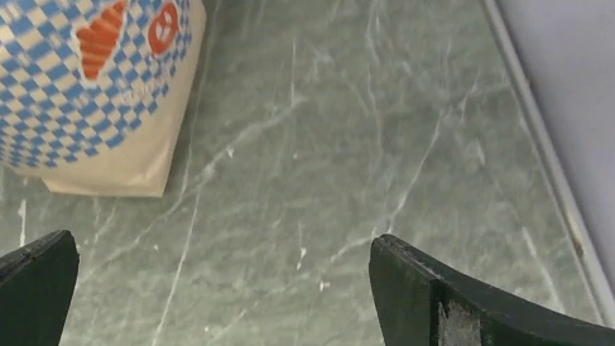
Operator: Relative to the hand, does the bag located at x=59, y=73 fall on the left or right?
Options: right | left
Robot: left
